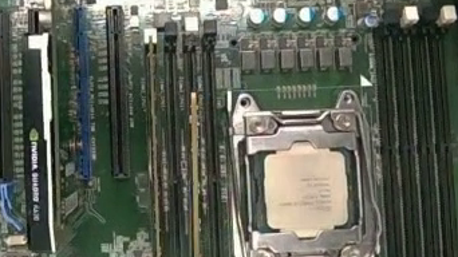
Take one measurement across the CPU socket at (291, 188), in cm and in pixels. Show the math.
True size ≈ 7.7 cm
Edge pixels: (230, 192), (374, 183)
Size in the image = √((374 - 230)² + (192 - 183)²) = 144 px
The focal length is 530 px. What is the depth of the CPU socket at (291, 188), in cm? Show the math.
Distance = focal length × true size / size in the image = 530 × 7.7 / 144 = 28.3 cm
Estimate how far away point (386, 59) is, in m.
0.28
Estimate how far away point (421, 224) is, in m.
0.28
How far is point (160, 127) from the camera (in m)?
0.28
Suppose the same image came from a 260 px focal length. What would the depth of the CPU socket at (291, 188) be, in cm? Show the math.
Distance = focal length × true size / size in the image = 260 × 7.7 / 144 = 13.9 cm
